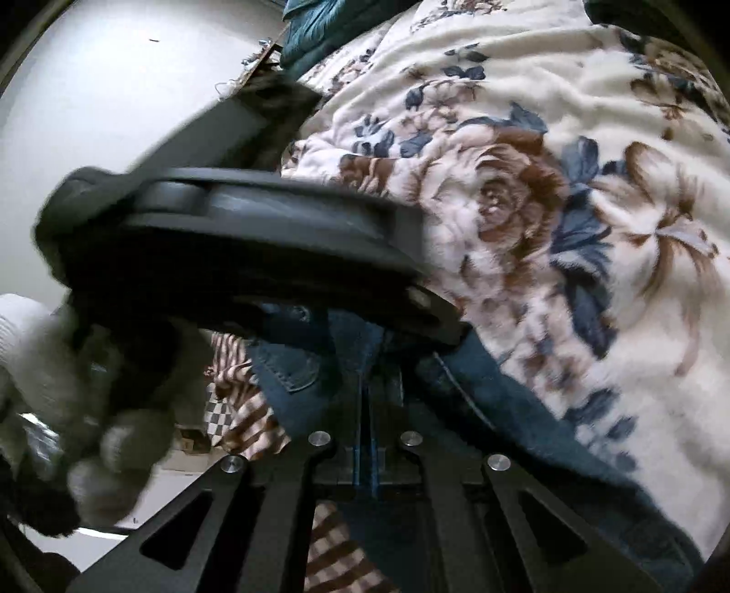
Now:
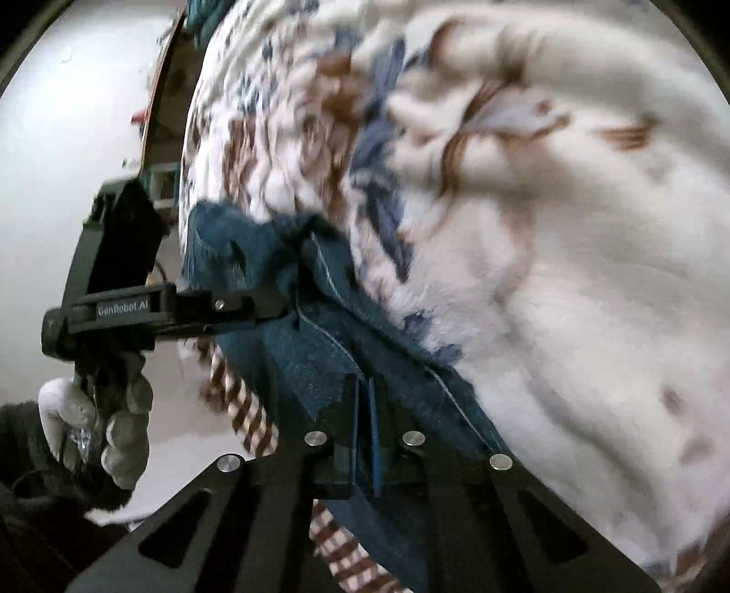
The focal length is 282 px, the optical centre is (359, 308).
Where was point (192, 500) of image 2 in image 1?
on the gripper
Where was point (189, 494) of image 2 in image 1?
on the gripper
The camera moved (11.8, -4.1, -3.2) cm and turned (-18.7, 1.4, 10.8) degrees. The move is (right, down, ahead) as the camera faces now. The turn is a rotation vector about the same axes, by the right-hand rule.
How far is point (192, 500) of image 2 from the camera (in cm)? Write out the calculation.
Same point in image 1: it moves with the camera, so can't triangulate
Depth ≈ 5.0 cm
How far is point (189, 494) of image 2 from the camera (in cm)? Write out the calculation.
Same point in image 1: it moves with the camera, so can't triangulate
Depth ≈ 5.1 cm
